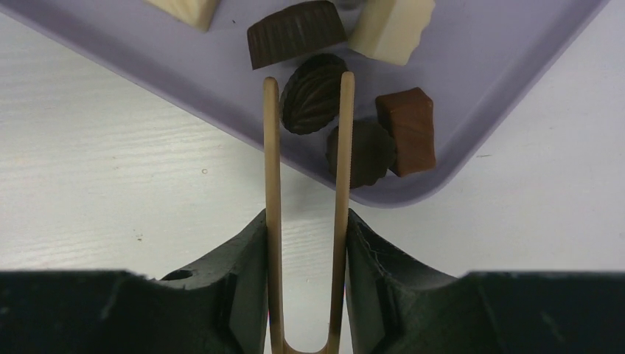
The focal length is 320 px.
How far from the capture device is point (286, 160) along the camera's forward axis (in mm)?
136

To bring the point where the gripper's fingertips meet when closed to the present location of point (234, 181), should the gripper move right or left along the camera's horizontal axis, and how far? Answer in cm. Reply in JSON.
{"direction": "left", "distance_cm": 3.5}

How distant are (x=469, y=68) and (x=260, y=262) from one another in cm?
11.9

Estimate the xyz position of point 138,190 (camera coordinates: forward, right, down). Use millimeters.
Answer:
(151, -82, 6)

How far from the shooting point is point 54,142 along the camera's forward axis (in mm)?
137

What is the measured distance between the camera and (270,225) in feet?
0.375

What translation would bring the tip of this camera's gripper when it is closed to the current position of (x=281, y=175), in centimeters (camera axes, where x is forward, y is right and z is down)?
(0.5, -1.2, -1.8)

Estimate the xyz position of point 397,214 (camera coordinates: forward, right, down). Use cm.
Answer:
(17.2, 4.7, 1.9)

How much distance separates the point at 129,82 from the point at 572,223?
247 mm

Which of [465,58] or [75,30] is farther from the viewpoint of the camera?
[465,58]

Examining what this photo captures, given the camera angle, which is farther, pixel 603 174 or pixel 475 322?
pixel 603 174

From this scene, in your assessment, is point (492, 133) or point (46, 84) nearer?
point (46, 84)

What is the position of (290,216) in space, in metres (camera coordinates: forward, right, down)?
(0.166, -0.010, 0.020)

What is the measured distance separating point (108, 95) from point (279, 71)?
0.234ft

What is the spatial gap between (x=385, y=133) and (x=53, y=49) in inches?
5.23

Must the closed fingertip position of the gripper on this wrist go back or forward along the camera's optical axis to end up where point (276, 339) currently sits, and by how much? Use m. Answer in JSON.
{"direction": "back", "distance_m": 0.025}

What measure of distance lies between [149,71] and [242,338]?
0.103 metres

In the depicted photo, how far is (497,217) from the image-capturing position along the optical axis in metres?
0.180

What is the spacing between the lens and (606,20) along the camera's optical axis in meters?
0.136

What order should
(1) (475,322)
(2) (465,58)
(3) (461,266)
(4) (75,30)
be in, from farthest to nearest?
(3) (461,266) → (2) (465,58) → (4) (75,30) → (1) (475,322)

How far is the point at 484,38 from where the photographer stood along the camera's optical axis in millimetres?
133

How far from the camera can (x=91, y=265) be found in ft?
0.549

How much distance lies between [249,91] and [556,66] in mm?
138

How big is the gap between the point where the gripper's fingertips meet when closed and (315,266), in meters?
0.048

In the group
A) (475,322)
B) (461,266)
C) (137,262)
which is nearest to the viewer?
(475,322)

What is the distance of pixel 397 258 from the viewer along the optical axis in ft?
0.285

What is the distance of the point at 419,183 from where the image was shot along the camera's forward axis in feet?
0.520
